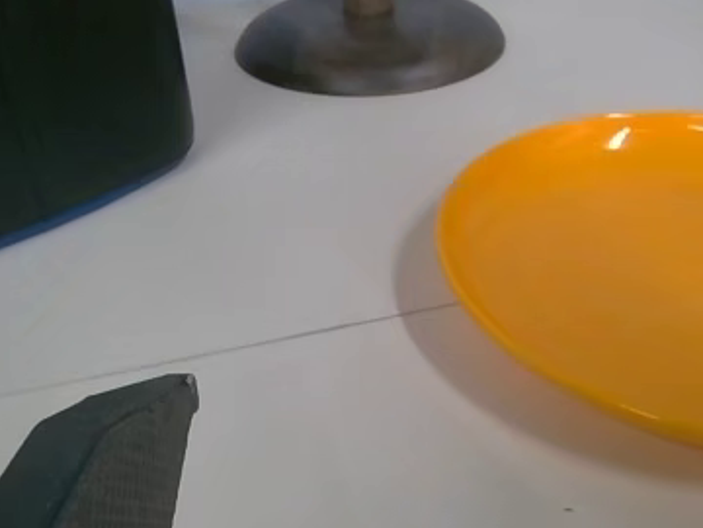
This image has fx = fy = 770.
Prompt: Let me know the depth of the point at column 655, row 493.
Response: 186 millimetres

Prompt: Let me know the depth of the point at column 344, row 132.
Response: 377 millimetres

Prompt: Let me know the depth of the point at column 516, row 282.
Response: 259 millimetres

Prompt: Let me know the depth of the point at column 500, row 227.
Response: 285 millimetres

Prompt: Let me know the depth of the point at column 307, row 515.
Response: 190 millimetres

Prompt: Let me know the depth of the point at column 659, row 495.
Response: 186 millimetres

